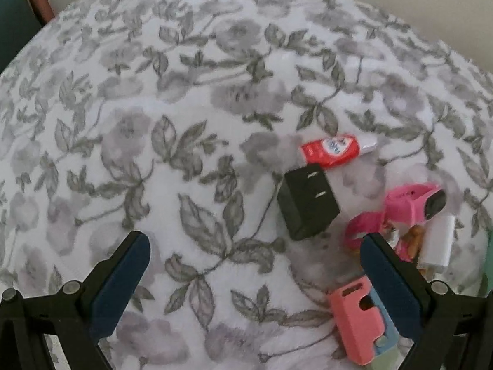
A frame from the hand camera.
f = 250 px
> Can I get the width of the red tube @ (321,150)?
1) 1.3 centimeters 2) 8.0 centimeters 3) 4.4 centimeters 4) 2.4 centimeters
4)
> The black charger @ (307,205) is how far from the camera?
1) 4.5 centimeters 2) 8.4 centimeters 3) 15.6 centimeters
3)
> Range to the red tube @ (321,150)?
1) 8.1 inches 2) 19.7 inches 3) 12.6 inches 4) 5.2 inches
1)
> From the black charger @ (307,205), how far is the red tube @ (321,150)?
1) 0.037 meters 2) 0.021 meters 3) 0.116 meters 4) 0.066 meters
4)
